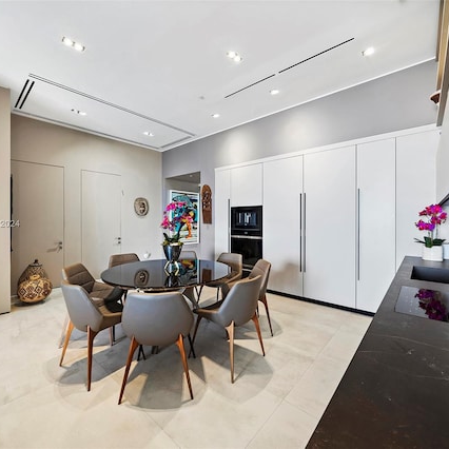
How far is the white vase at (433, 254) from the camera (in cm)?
255.7
